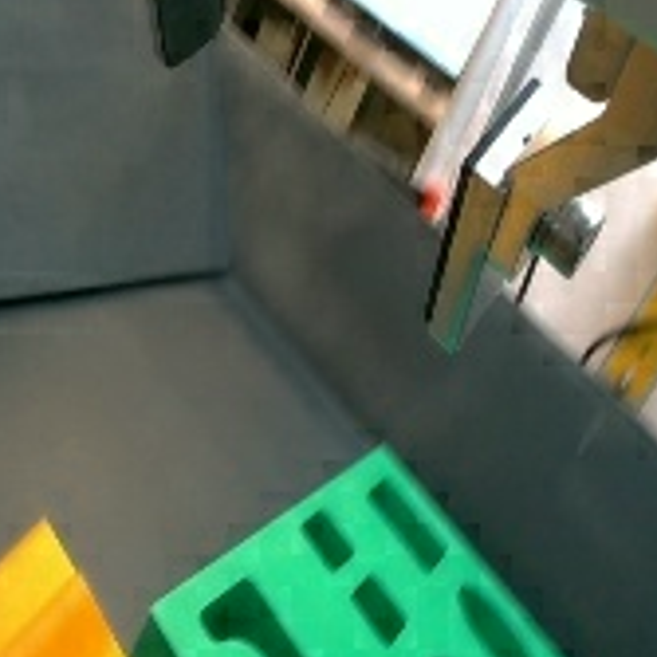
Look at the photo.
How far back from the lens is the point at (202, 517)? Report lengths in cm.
38.6
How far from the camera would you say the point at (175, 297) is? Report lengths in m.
0.530
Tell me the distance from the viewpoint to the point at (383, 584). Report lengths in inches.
14.1
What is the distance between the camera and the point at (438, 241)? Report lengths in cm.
54.4
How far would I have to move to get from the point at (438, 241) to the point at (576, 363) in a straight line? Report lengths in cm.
13.3
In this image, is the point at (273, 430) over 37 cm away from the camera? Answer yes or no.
yes
